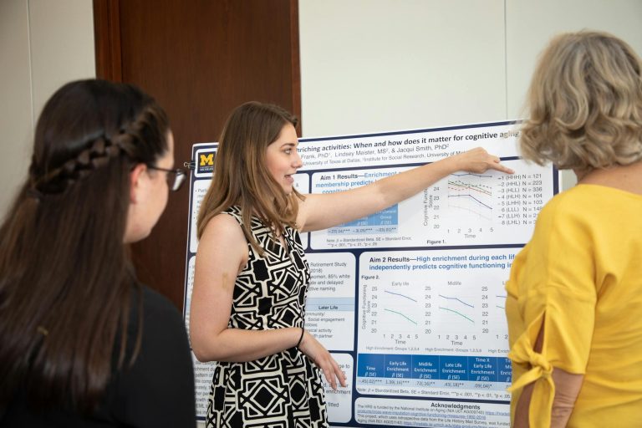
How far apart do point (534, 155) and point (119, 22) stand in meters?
3.12

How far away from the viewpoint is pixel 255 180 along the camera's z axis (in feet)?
6.05

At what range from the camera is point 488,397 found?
201cm

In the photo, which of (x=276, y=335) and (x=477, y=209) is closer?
(x=276, y=335)

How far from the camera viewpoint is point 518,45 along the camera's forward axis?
2.74 m

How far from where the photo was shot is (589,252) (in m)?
1.12

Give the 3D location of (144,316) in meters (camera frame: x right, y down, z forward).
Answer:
(-0.24, 0.14, 0.90)

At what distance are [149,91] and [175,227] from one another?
777 millimetres

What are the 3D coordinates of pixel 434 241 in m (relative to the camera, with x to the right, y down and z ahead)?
(0.37, 0.09, 2.14)

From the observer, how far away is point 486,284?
2.06 metres

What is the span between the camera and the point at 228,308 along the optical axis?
5.69 ft

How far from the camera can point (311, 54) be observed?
3139mm

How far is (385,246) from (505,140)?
513 mm

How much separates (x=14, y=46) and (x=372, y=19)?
232 cm

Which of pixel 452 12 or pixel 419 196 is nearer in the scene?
pixel 419 196

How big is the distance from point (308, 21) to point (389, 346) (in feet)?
5.56

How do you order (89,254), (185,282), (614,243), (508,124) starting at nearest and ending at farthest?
(89,254)
(614,243)
(508,124)
(185,282)

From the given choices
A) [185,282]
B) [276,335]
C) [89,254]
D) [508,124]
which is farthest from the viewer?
[185,282]

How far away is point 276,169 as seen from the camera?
1.91 m

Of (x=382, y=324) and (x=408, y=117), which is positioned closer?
(x=382, y=324)

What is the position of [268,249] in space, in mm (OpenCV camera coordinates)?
(-144, 98, 1816)

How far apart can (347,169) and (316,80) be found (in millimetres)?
941

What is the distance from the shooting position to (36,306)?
0.86m
